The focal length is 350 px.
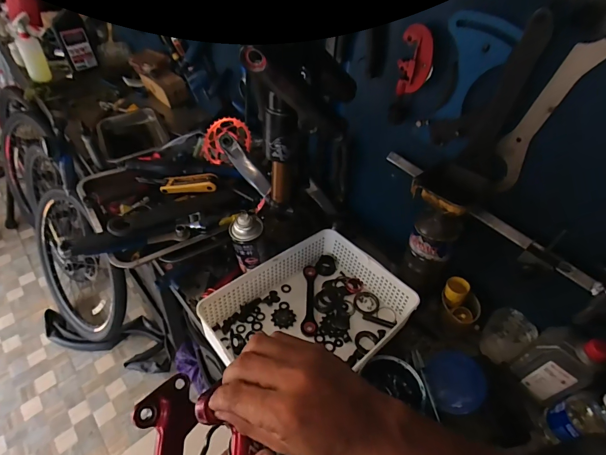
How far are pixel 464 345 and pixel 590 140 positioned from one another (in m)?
0.41

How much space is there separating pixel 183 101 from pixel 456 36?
1023 millimetres

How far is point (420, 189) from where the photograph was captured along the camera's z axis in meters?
0.52

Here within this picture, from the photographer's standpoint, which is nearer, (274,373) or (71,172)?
(274,373)

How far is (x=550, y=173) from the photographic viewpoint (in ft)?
1.54

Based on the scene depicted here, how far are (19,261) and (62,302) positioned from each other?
47.3 cm

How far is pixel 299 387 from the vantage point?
0.25 metres

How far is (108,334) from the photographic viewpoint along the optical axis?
1367 mm

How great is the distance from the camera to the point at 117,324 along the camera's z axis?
1.36 m

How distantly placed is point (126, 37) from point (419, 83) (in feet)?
4.70

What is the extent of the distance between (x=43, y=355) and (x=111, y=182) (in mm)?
1160

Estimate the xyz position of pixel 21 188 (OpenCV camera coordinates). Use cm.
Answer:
(-160.5, -22.0, 199.3)

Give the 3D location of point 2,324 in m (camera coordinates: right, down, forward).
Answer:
(-1.359, 0.439, 1.583)

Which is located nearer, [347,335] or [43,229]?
[347,335]

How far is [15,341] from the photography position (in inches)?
60.31

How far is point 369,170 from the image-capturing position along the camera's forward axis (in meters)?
0.74

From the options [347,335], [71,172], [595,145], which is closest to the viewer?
[595,145]

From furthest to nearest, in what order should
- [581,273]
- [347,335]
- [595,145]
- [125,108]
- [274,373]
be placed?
[125,108] → [347,335] → [581,273] → [595,145] → [274,373]

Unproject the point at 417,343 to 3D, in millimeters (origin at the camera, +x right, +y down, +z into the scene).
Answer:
(214, 217, 653)

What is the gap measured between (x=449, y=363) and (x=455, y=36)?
524 mm

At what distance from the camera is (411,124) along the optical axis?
0.59 meters

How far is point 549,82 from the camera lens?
17.12 inches
